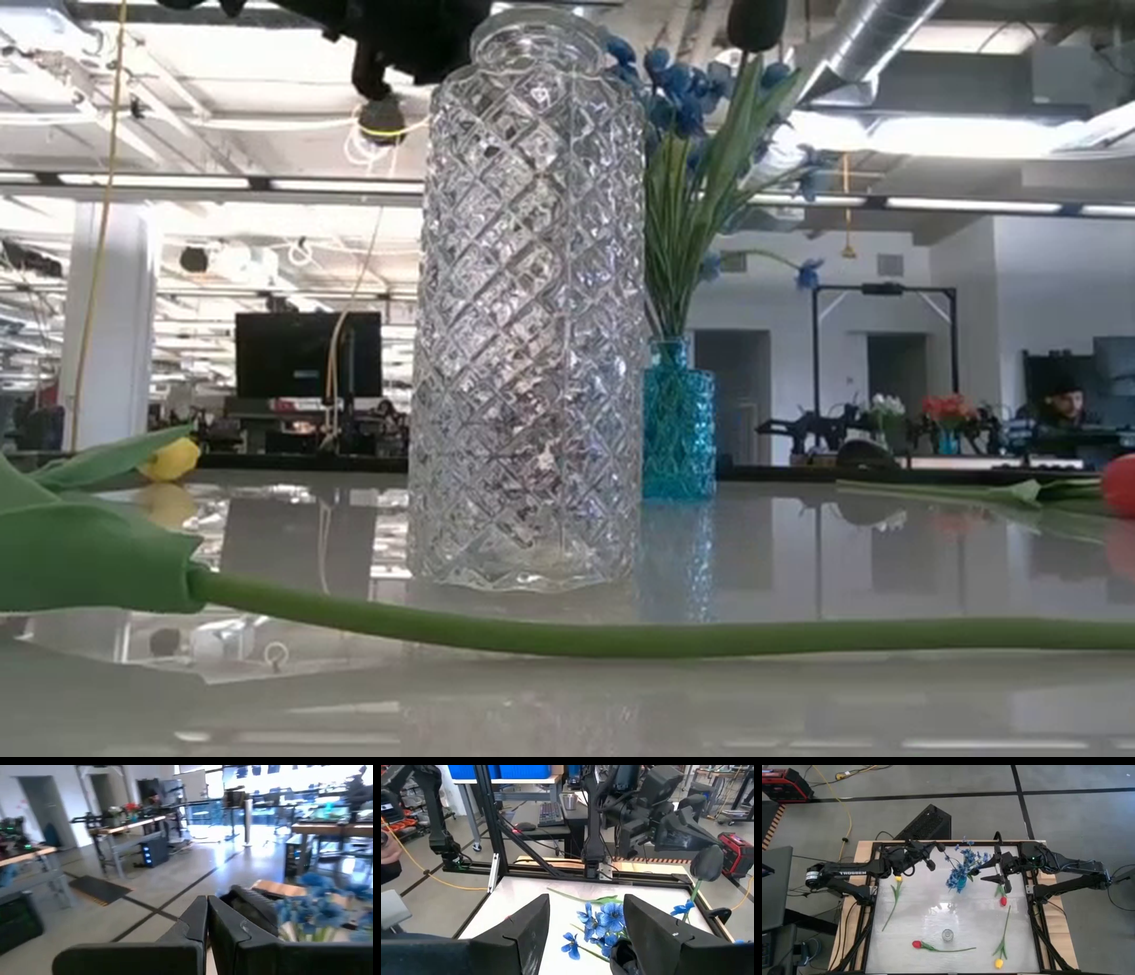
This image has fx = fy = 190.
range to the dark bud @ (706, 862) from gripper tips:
24.1 centimetres
